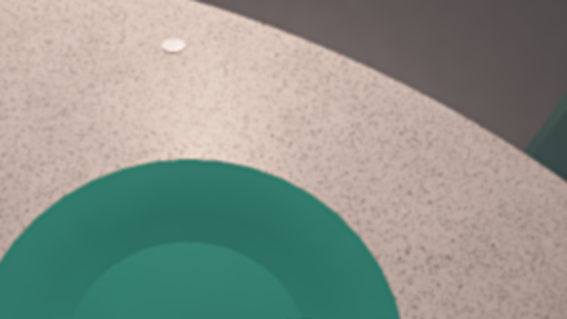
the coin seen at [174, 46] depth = 39.4 cm
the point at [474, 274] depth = 29.1 cm
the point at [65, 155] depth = 29.7 cm
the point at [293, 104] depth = 36.7 cm
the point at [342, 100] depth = 38.1 cm
